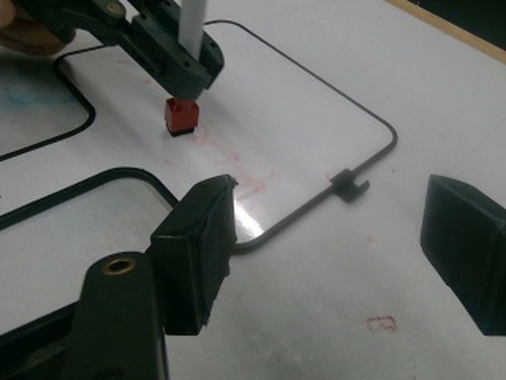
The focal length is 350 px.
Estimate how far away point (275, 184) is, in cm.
19.8
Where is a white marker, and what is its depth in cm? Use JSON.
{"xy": [196, 30], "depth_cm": 15.2}
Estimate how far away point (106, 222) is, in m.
0.166
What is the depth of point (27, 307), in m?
0.136
